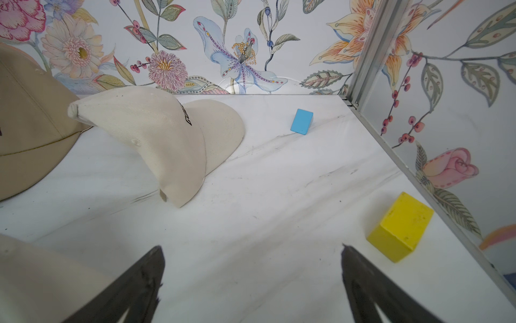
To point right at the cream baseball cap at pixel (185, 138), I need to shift 8.1 centimetres to the left and 0.8 centimetres up.
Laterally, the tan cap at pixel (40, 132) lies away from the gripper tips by 30.9 centimetres to the left.
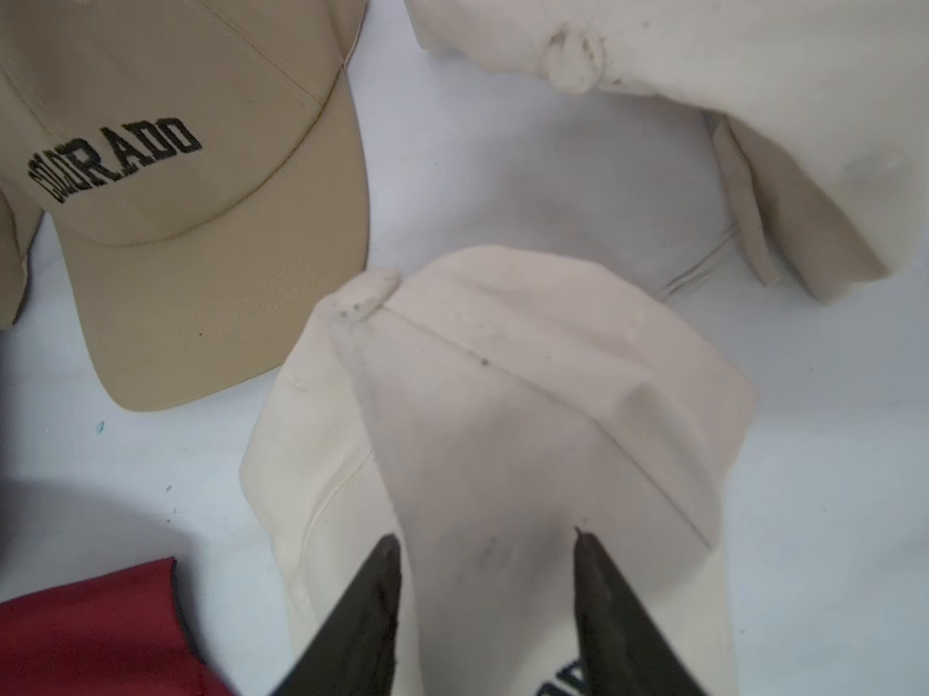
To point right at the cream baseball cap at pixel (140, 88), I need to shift 13.6 centimetres to the left and 9.0 centimetres up.
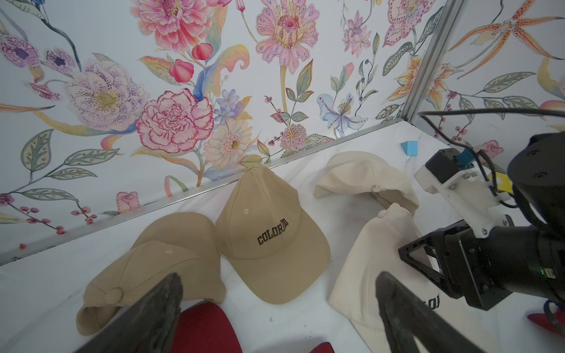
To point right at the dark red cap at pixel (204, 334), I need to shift 10.2 centimetres to the left and 21.8 centimetres down.
